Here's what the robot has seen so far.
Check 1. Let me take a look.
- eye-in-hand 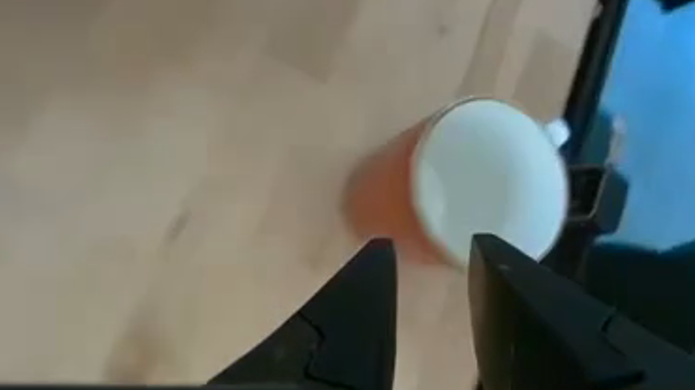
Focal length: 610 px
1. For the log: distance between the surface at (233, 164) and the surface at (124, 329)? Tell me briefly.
Roughly 11.2 centimeters in a straight line.
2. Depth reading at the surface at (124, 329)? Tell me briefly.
34.3 centimeters from the camera.
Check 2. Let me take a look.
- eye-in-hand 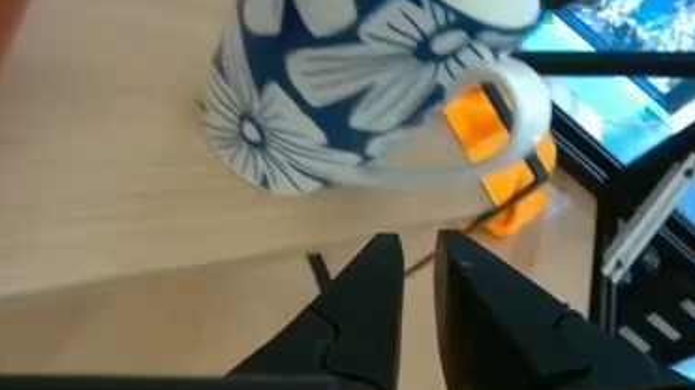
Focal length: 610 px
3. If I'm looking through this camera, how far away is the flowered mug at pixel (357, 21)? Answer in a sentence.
It's about 15.6 centimeters away.
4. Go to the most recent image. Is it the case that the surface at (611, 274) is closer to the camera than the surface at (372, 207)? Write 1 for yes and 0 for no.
0
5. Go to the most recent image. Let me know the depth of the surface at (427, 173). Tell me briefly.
24.8 centimeters, roughly.
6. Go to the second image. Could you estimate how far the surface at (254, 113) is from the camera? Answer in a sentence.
The camera is 19.5 centimeters from the surface at (254, 113).
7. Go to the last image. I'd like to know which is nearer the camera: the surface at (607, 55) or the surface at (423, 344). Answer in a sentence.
The surface at (423, 344) is nearer.
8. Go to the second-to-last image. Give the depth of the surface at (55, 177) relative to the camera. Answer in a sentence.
The depth is 33.5 centimeters.
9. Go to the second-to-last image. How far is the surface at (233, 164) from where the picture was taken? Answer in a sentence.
That's 37.4 centimeters.
